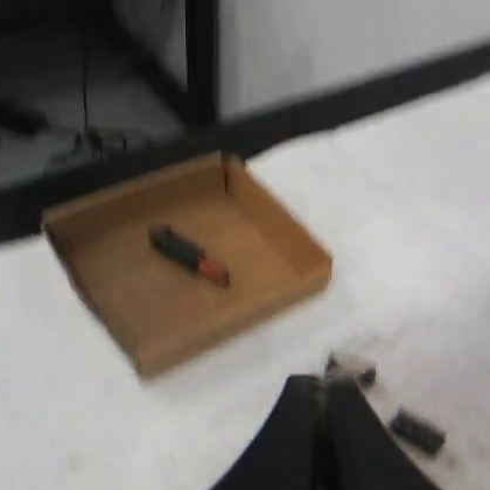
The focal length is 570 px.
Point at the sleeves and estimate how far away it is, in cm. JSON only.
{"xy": [418, 433], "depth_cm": 36.9}
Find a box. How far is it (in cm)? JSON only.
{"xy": [240, 321], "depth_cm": 39.4}
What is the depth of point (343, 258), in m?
0.478
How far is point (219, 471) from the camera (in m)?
0.353
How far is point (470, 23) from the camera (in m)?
0.802
